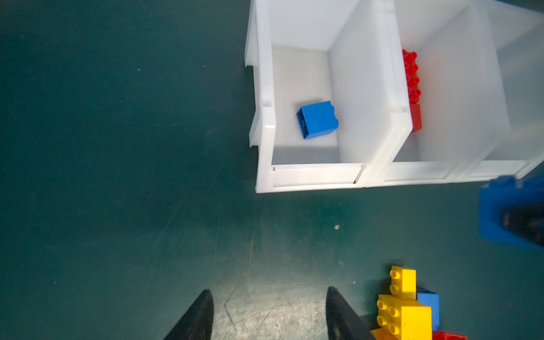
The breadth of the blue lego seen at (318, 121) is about 0.042 m.
